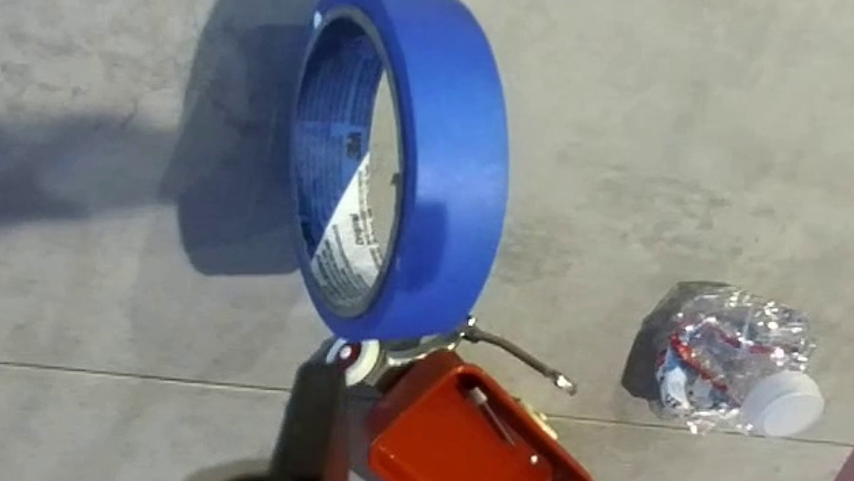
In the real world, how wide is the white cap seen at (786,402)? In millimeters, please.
That'd be about 27 millimeters.
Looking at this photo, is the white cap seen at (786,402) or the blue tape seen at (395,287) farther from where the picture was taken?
I'd go with the white cap.
